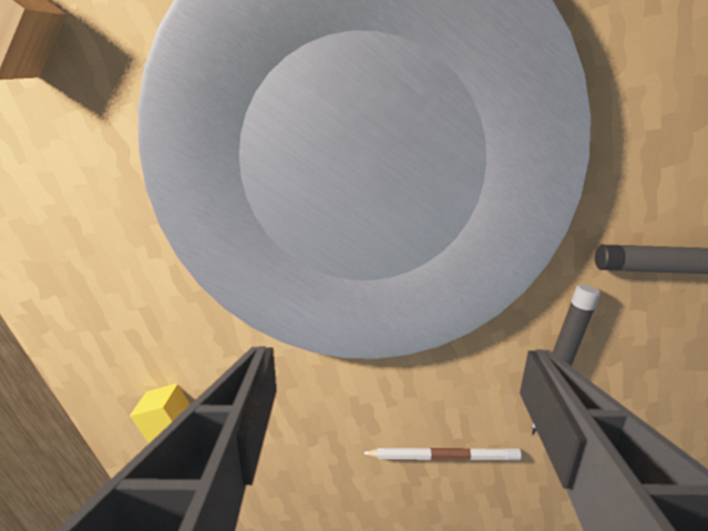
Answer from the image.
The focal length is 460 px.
* **farther one between the pencil located at (448, 453) and the plate located at (363, 152):** The pencil.
* **the marker located at (575, 324) ↔ the pencil located at (448, 453) distance:** 146 mm.
* **farther from lens, the marker located at (575, 324) or the block located at (9, 28):** The marker.
* **the surface at (275, 61) or the surface at (247, 297) nearer camera:** The surface at (275, 61).
* **the block located at (9, 28) to the surface at (275, 61) straight line:** 127 mm.
* **sensor-to-surface at (509, 379) distance:** 344 mm.
